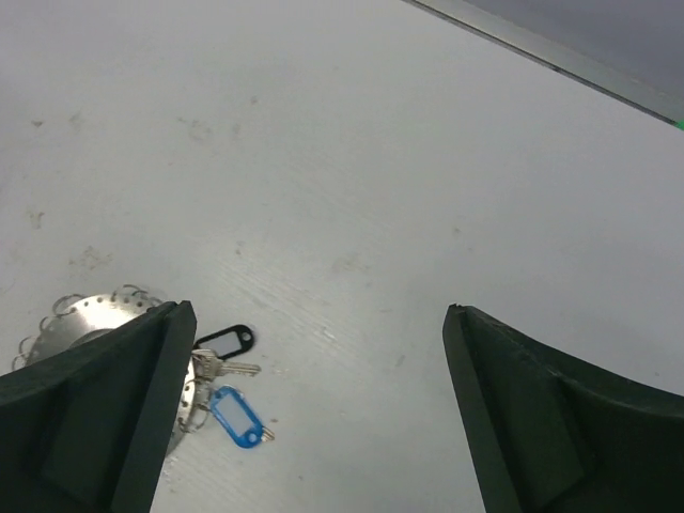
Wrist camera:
From the camera, how far is the spot at pixel [587, 235]? No need to be exact. 36 centimeters
From the camera, how far is the spot at pixel [153, 78]? No need to be exact. 42 centimeters
From the camera, how far is the spot at pixel [172, 124]? No need to be exact. 41 centimeters
From the camera, how far is the spot at pixel [219, 153]? No need to be exact. 40 centimeters
From the camera, how far is the spot at pixel [99, 208]? No need to be exact. 39 centimeters
From the camera, how far is the spot at pixel [315, 288]? No need to be exact. 36 centimeters
Are the camera and the spot at pixel [279, 27] separated by more than 20 centimeters? yep
